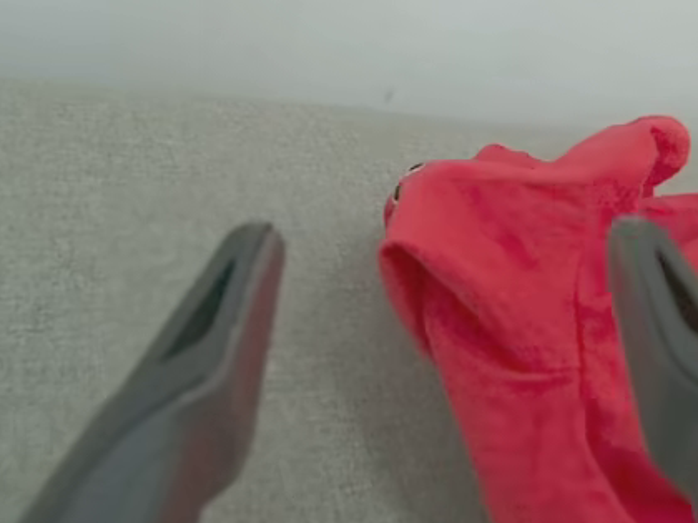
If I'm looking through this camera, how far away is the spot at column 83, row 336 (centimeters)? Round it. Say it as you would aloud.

Twenty-two centimetres

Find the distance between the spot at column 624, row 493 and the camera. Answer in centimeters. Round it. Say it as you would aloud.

Seventeen centimetres

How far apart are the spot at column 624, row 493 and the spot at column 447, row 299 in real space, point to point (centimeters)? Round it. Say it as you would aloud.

Six centimetres

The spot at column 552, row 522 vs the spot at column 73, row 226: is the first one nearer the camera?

Yes

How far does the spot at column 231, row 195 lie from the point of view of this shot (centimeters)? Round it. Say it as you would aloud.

Twenty-eight centimetres

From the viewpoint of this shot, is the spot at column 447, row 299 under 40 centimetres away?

Yes

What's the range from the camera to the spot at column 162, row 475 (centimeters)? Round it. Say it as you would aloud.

Eight centimetres

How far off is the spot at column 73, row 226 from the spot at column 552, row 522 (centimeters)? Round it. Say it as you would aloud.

Sixteen centimetres

